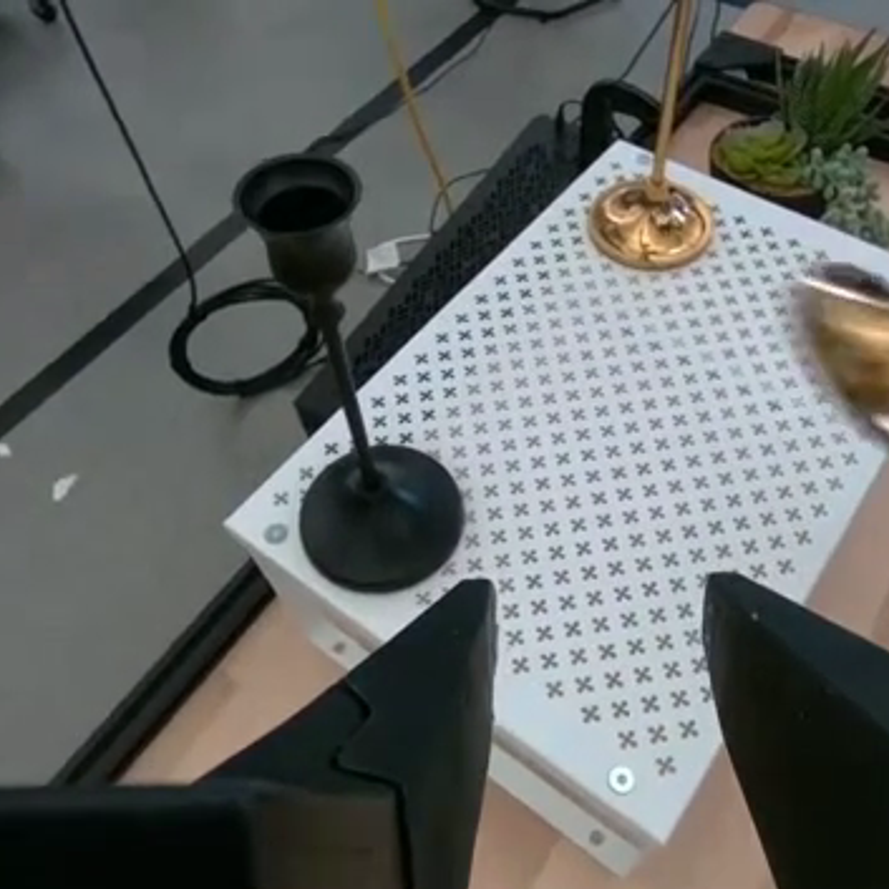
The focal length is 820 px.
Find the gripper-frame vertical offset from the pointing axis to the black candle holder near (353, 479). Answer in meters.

Shift 0.067 m down.

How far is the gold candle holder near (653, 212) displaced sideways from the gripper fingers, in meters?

Approximately 0.061 m to the right.

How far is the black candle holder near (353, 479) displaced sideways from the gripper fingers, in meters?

Approximately 0.078 m to the left.

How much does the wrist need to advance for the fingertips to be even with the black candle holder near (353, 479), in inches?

I'd say 8.5 in.

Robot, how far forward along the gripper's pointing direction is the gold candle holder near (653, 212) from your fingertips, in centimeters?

35.0 cm.

